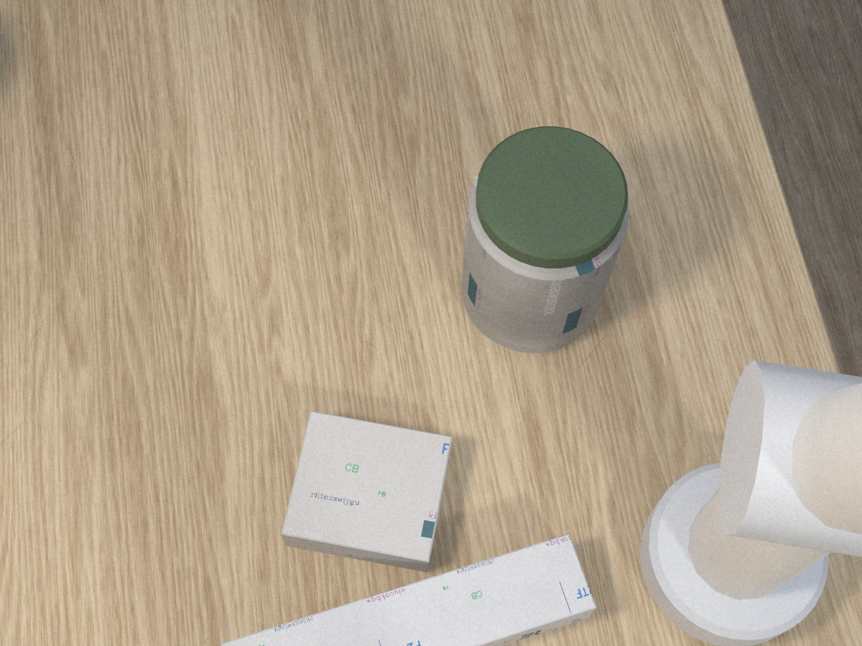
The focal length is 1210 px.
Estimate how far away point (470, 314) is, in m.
0.72
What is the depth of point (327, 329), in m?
0.73
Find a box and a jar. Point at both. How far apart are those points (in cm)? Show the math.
Box: pixel (368, 491), depth ≈ 66.3 cm
Jar: pixel (542, 237), depth ≈ 61.4 cm
Difference in the image plane ≈ 16.3 cm
Depth difference = 66.3 - 61.4 = 4.9 cm
Straight-line distance = √(difference in the image plane² + depth difference²) = √(16.3² + 4.9²) = 17.0 cm
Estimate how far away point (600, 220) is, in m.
0.62
